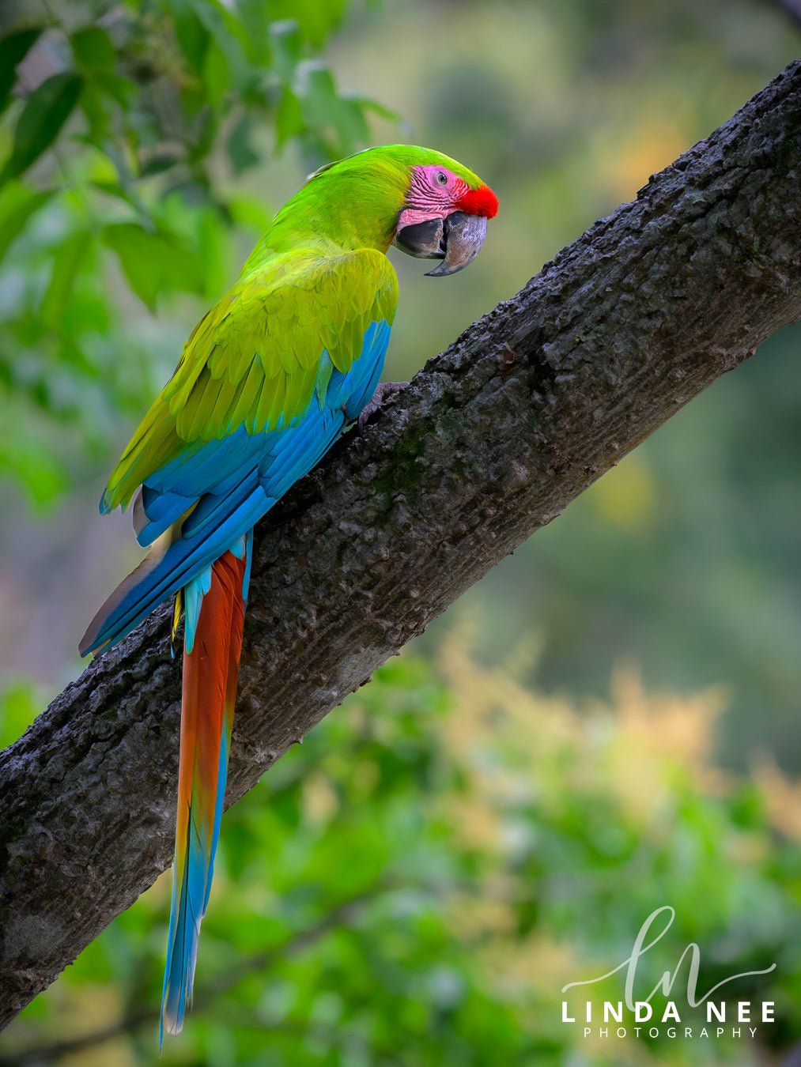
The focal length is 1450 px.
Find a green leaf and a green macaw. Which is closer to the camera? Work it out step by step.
Green leaf: pixel (153, 262), depth ≈ 138.3 cm
Green macaw: pixel (266, 446), depth ≈ 121.7 cm
Comparison: 121.7 < 138.3
Answer: green macaw
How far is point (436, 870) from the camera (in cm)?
184.2
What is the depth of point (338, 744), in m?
1.72
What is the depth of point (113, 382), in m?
2.00
